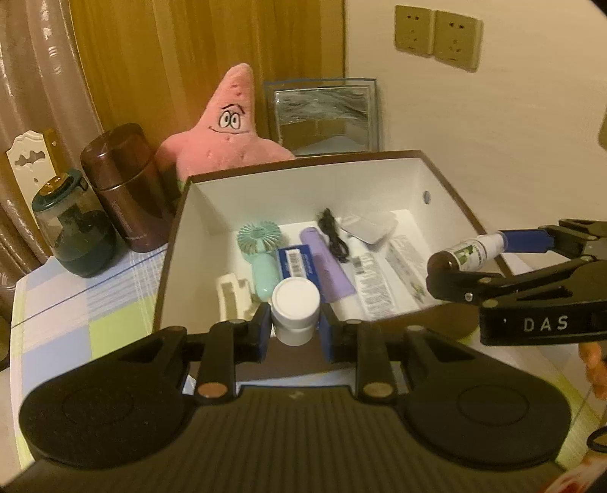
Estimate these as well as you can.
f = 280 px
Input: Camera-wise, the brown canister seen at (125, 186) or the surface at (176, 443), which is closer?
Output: surface at (176, 443)
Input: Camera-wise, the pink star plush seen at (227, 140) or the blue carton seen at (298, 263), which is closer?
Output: blue carton
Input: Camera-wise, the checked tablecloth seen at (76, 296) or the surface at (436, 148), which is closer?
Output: checked tablecloth seen at (76, 296)
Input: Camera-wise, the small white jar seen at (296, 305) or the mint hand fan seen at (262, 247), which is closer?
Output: small white jar
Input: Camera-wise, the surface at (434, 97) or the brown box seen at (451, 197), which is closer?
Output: brown box seen at (451, 197)
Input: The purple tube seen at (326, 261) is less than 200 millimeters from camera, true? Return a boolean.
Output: false
